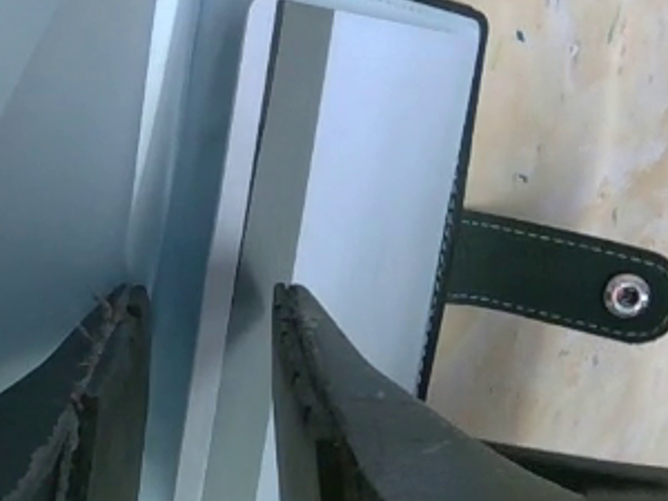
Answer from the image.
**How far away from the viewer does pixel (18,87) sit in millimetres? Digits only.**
121

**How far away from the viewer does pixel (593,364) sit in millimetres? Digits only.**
291

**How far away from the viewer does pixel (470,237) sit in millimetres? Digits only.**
202

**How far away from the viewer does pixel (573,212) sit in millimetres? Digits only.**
261

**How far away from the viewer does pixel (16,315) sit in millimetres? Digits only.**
130

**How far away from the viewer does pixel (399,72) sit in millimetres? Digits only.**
169

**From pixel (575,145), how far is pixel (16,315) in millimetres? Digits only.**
165

